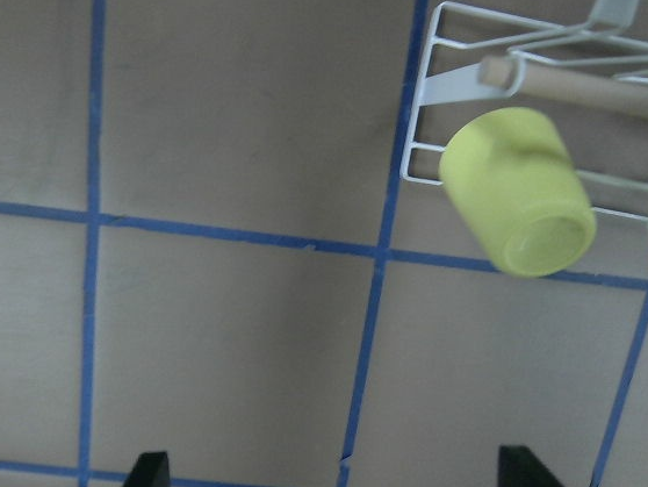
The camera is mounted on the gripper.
In the gripper's forward direction, the gap from the tips to the rack seen at (518, 67) measures 4 inches.
The sideways and vertical offset from the gripper's axis to the rack seen at (518, 67) is 4 inches to the right and 5 inches up.
